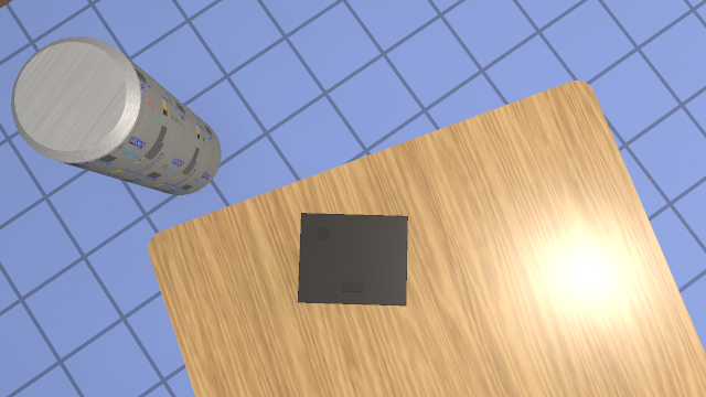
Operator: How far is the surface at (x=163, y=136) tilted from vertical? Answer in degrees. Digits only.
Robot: 0
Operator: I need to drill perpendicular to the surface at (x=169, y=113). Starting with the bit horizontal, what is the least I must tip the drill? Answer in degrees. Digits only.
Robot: 0
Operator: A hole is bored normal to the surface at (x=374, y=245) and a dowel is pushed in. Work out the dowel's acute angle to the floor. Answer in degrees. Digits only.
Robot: 90
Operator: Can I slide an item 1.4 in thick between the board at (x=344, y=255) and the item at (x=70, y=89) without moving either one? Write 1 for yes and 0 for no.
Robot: 1
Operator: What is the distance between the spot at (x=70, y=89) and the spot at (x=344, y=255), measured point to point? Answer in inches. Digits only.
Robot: 6.9
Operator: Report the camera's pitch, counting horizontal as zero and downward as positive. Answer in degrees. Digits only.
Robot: 84
